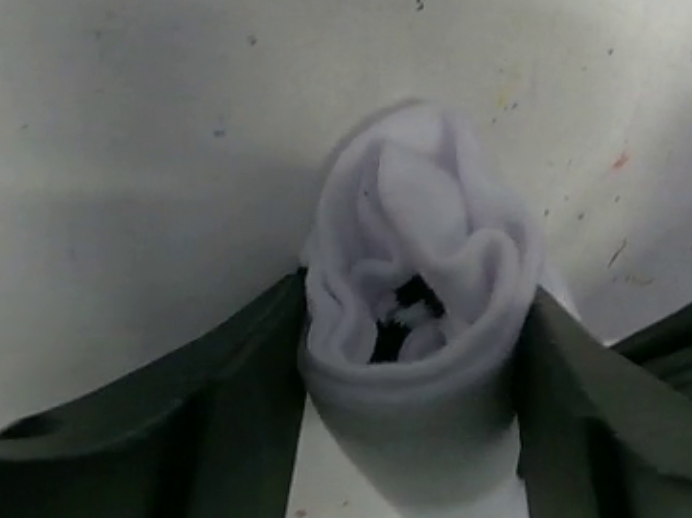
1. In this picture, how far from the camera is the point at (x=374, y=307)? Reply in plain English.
The camera is 0.14 meters from the point at (x=374, y=307).
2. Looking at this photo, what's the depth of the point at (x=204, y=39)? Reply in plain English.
Roughly 0.13 meters.
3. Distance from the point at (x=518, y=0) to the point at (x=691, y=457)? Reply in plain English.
roughly 0.12 meters
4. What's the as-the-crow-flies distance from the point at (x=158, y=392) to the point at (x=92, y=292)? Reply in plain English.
I'd say 0.05 meters.
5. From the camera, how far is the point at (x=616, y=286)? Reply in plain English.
Maybe 0.21 meters.
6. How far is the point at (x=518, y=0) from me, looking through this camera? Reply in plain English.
Looks like 0.16 meters.
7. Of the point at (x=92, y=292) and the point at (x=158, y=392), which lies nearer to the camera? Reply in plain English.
Should be the point at (x=158, y=392).
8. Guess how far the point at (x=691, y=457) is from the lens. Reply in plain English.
0.06 meters, roughly.
